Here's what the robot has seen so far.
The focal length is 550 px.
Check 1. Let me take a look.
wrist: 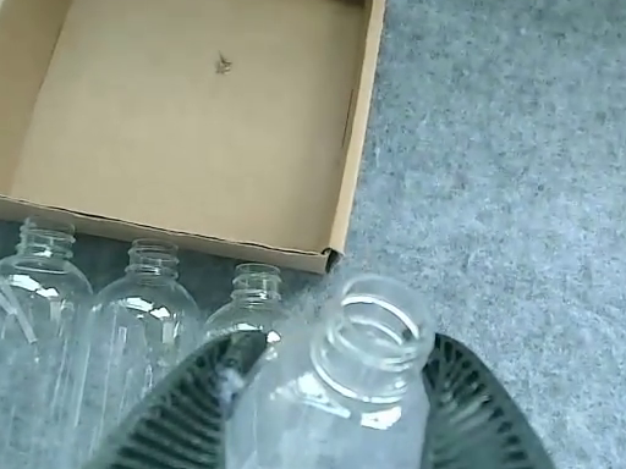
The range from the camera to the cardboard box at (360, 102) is 220 millimetres.
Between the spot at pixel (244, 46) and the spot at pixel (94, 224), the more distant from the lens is the spot at pixel (244, 46).
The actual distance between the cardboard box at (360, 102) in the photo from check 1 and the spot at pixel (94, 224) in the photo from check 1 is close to 114 millimetres.
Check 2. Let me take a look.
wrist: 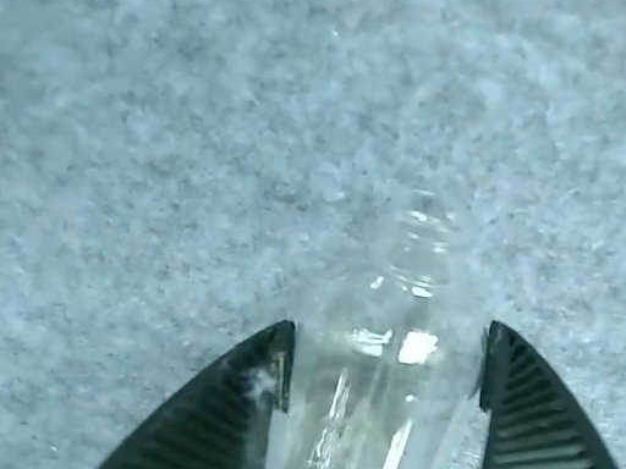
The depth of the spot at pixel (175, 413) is 94 millimetres.
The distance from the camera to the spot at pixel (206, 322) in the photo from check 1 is 236 millimetres.
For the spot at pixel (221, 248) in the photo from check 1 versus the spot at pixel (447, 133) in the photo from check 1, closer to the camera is the spot at pixel (221, 248) in the photo from check 1.
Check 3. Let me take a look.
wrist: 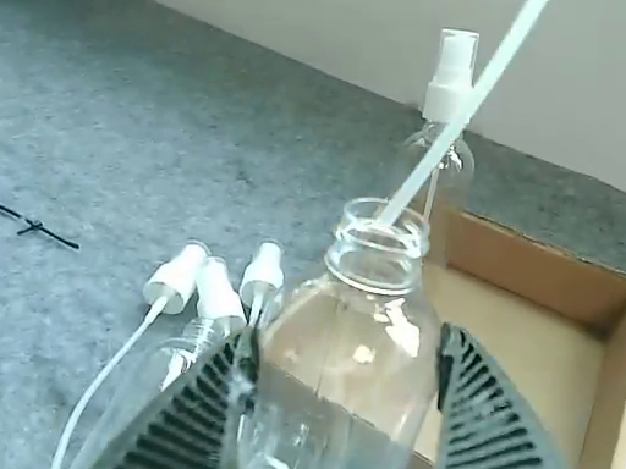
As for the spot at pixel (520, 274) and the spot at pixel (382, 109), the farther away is the spot at pixel (382, 109).
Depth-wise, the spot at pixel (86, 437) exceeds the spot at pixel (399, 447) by 122 millimetres.
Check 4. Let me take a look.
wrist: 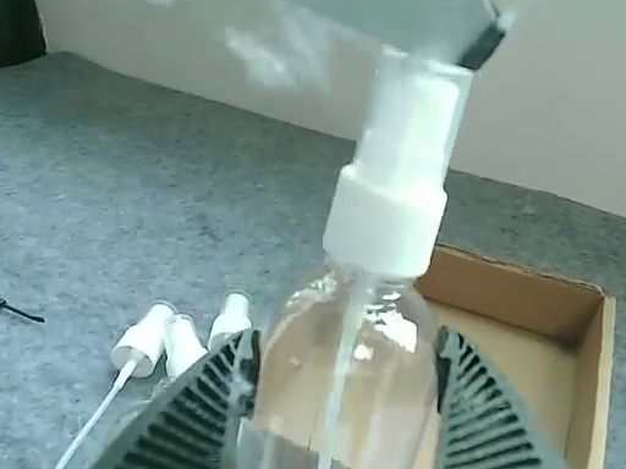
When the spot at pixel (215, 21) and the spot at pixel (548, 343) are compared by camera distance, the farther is the spot at pixel (215, 21).
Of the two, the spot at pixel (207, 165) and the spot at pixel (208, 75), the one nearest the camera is the spot at pixel (207, 165).
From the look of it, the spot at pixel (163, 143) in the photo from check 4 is 525 millimetres from the camera.
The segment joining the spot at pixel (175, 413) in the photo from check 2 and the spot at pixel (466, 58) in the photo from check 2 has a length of 87 millimetres.
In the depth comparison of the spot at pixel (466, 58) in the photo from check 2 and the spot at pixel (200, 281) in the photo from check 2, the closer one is the spot at pixel (466, 58) in the photo from check 2.
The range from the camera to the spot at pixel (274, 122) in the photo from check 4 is 566 millimetres.
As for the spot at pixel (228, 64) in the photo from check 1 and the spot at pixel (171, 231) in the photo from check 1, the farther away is the spot at pixel (228, 64) in the photo from check 1.
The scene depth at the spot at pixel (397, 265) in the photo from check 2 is 128 millimetres.
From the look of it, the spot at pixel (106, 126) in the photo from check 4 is 554 millimetres from the camera.
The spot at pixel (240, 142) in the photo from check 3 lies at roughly 440 millimetres from the camera.
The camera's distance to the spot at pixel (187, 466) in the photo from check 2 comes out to 86 millimetres.
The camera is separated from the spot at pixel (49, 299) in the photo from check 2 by 150 millimetres.
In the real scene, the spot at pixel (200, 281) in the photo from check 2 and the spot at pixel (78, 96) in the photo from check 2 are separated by 51 millimetres, point to point.
